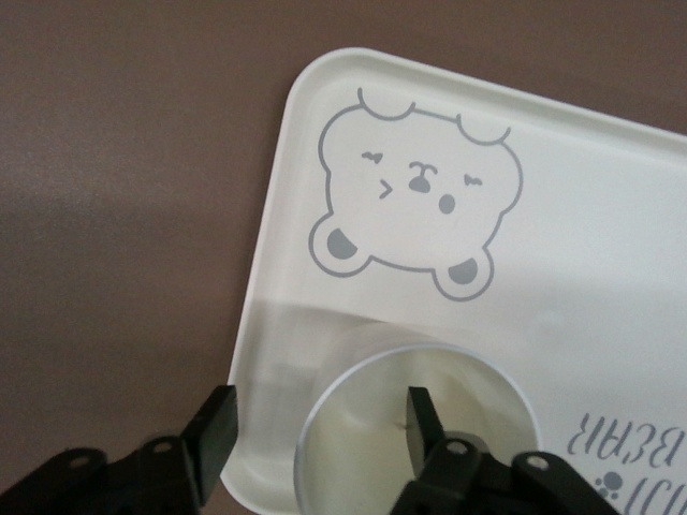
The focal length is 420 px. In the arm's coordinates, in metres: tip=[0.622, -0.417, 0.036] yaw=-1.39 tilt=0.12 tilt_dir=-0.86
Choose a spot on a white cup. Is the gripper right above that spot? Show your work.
White cup: at (351, 469)
Spot straight below the gripper: (320, 419)
Gap right in the picture ≈ 0.013 m
Gap up in the picture ≈ -0.021 m
Picture right, in the arm's axes = (cos(yaw), sin(yaw)) = (cos(-1.39), sin(-1.39)) = (0.180, -0.984)
Picture up, in the arm's axes = (-sin(yaw), cos(yaw)) = (0.984, 0.180)
Move = gap right · picture right + gap up · picture up = 0.013 · (0.180, -0.984) + (-0.021) · (0.984, 0.180) = (-0.018, -0.017) m
Goal = tip + move = (0.622, -0.417) + (-0.018, -0.017) = (0.604, -0.434) m
Distance to move = √((-0.018)² + (-0.017)²) = 0.025 m
Lined up (within 0.02 m)? 0.025 ≥ 0.02, so no
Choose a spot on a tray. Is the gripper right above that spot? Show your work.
Tray: at (449, 204)
Spot straight below the gripper: (320, 419)
Gap right in the picture ≈ 0.067 m
Gap up in the picture ≈ 0.089 m
Picture right, in the arm's axes = (cos(yaw), sin(yaw)) = (cos(-1.39), sin(-1.39)) = (0.180, -0.984)
Picture up, in the arm's axes = (-sin(yaw), cos(yaw)) = (0.984, 0.180)
Move = gap right · picture right + gap up · picture up = 0.067 · (0.180, -0.984) + 0.089 · (0.984, 0.180) = (0.100, -0.050) m
Goal = tip + move = (0.622, -0.417) + (0.100, -0.050) = (0.722, -0.467) m
Distance to move = √(0.100² + (-0.050)²) = 0.112 m
Lined up (within 0.02 m)? 0.112 ≥ 0.02, so no
